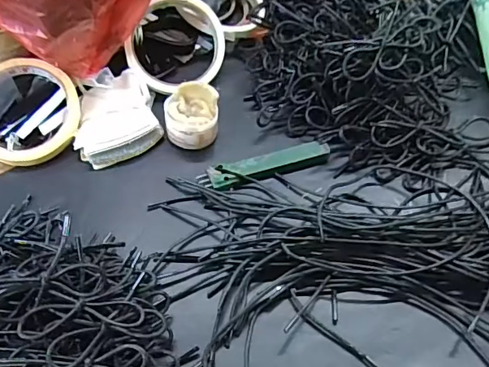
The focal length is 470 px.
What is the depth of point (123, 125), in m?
0.392
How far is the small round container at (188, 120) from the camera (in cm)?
39.1
